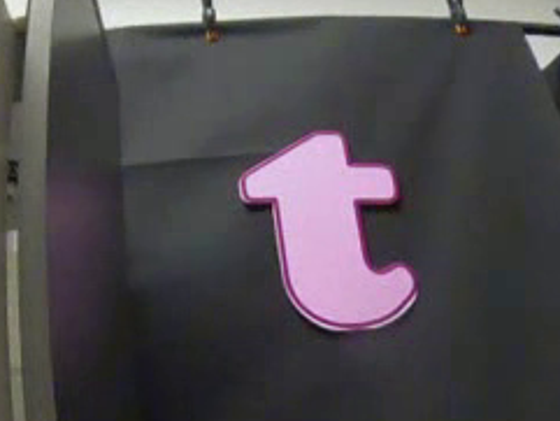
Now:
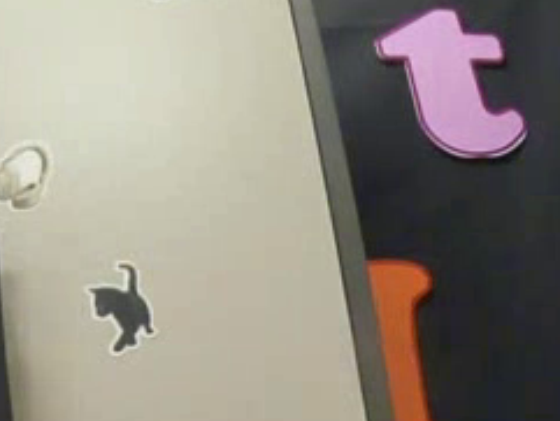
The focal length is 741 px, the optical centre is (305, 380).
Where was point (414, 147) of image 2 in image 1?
[275, 318]
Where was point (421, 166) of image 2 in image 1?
[282, 342]
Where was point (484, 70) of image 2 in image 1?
[370, 215]
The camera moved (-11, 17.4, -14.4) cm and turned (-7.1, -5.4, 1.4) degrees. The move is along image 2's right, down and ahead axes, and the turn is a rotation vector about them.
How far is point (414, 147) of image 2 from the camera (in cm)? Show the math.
In image 1: (275, 318)
Lens distortion: too large to triangulate
Estimated depth ≈ 95.7 cm
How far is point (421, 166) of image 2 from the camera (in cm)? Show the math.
In image 1: (282, 342)
Lens distortion: too large to triangulate
Estimated depth ≈ 95.2 cm
